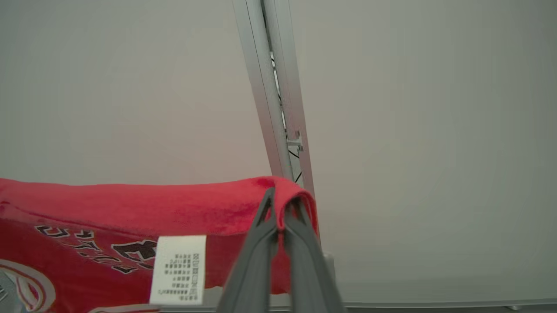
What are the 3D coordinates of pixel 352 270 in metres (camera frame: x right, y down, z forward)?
(0.167, 0.216, 0.477)

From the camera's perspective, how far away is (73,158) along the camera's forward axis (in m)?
0.473

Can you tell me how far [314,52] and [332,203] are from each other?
0.852 feet

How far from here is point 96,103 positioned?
39.7cm

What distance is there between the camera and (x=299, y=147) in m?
0.368

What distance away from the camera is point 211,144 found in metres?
0.396

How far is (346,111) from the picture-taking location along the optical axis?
33.2 centimetres

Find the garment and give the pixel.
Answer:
(130, 209)

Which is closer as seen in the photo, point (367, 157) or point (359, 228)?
point (367, 157)

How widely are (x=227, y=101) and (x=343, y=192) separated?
259mm

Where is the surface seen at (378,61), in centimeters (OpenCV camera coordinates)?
(13.9, -15.5, 29.3)

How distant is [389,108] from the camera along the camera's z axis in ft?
1.035

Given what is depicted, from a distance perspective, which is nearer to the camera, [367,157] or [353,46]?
[353,46]

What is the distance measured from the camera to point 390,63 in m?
0.291

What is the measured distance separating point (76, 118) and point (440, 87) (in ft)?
2.113

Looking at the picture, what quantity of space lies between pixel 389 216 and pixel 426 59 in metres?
0.260

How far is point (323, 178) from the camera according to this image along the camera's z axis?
0.389 metres

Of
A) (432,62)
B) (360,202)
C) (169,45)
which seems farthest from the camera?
(360,202)
